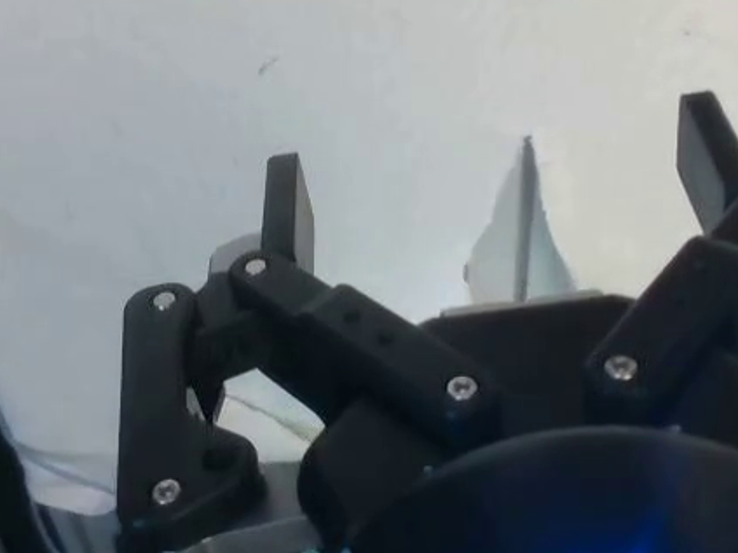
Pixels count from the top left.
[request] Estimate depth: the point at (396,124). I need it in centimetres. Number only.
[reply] 61.4
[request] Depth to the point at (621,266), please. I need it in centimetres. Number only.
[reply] 68.4
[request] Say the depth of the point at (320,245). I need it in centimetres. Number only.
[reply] 67.7
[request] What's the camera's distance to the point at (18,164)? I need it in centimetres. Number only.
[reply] 64.1
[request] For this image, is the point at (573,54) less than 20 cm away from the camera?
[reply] No.
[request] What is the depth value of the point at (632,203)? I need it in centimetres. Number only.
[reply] 64.9
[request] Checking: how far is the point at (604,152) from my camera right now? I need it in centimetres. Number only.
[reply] 62.5
